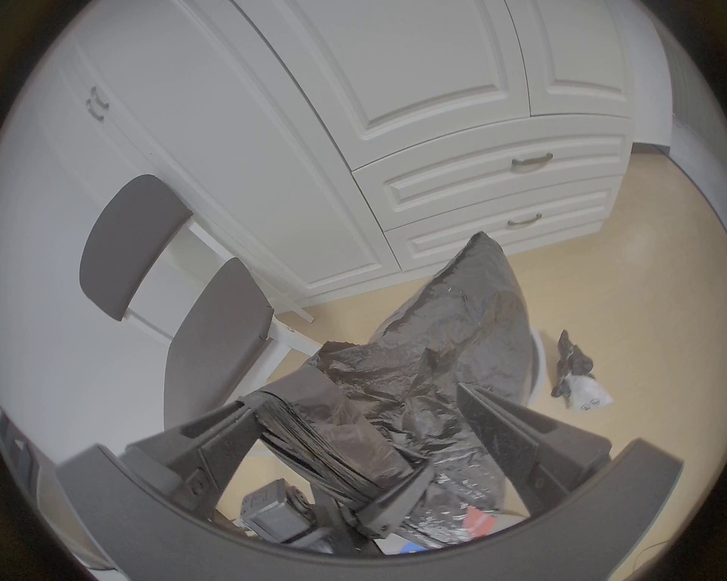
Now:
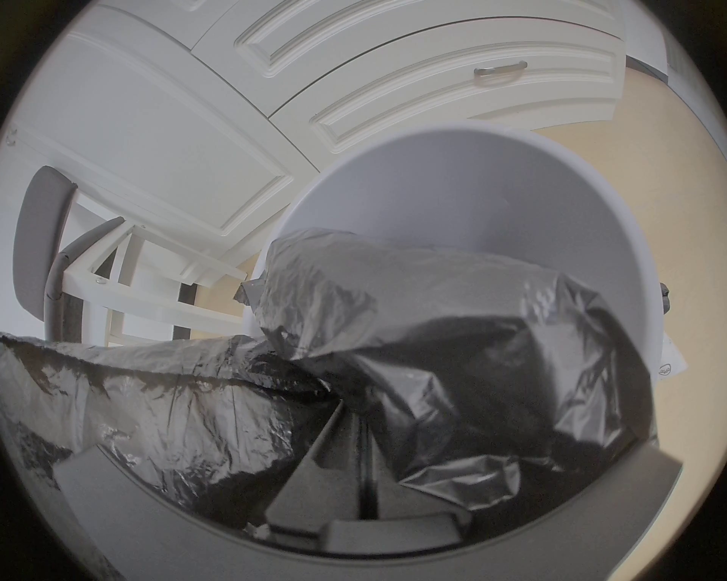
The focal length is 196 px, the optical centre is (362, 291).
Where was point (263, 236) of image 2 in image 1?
[337, 294]
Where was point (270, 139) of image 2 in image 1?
[377, 243]
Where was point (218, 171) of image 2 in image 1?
[332, 251]
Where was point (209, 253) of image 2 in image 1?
[285, 296]
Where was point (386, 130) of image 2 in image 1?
[446, 250]
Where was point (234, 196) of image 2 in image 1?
[333, 267]
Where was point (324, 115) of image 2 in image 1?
[415, 238]
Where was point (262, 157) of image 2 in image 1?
[367, 251]
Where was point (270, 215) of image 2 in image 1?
[351, 283]
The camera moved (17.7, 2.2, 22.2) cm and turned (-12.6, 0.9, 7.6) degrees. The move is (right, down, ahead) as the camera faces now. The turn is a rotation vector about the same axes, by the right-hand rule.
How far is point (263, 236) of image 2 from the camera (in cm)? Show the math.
Match in image 1: (337, 294)
Lens distortion: too large to triangulate
Depth ≈ 54.0 cm
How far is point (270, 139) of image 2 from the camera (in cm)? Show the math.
Match in image 1: (377, 243)
Lens distortion: too large to triangulate
Depth ≈ 28.1 cm
